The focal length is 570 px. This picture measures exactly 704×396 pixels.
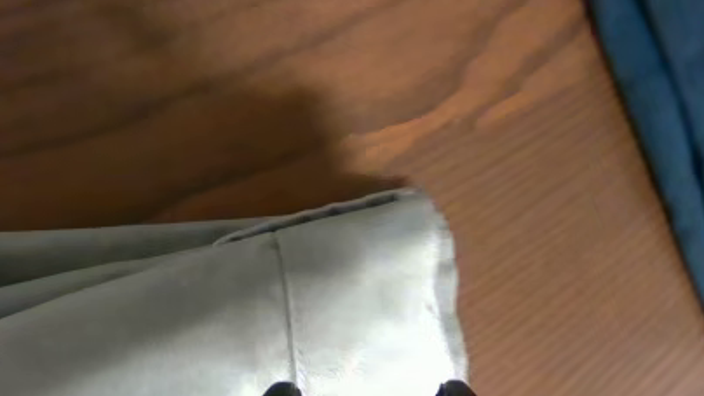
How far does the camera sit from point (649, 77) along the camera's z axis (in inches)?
9.25

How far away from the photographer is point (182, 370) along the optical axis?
148 mm

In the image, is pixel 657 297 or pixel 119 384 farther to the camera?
pixel 657 297

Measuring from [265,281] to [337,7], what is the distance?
0.307 feet

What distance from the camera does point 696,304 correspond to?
264mm

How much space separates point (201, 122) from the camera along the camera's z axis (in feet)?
0.555

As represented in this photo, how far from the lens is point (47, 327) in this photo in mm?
138

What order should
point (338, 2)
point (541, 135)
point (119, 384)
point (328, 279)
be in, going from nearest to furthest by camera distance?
point (119, 384) < point (328, 279) < point (338, 2) < point (541, 135)

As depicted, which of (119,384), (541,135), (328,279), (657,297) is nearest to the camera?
(119,384)

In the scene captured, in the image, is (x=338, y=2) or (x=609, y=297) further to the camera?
(x=609, y=297)

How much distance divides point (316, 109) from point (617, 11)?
137mm

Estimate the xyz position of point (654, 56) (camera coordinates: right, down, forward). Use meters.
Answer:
(0.127, -0.059, 0.234)

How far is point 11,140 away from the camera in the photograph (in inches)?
5.86

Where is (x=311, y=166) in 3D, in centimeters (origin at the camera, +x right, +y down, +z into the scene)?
(-1.3, -1.0, 18.3)

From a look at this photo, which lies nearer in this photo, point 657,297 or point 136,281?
point 136,281

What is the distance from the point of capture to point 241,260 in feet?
0.515

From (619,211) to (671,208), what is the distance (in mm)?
31

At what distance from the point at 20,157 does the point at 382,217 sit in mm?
101

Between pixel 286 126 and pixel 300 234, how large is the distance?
0.121 feet

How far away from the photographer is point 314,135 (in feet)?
0.605

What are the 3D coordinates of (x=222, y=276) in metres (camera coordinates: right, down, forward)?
(-0.035, 0.021, 0.154)

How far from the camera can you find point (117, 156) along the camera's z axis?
159 millimetres

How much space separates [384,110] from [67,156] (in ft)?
0.323
